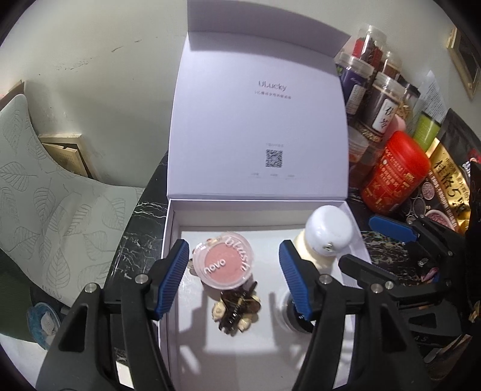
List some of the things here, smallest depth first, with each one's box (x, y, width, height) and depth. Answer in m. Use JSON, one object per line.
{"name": "white capped bottle", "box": [293, 205, 61, 65], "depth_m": 0.149}
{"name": "pink blush compact", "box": [193, 232, 60, 58], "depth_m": 0.157}
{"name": "clear plastic jar", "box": [336, 52, 38, 63], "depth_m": 0.188}
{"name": "white cardboard box", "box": [159, 0, 196, 391], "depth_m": 0.193}
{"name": "clear plastic jar", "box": [348, 126, 21, 42], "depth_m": 0.211}
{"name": "clear plastic jar", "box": [348, 140, 36, 48], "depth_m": 0.280}

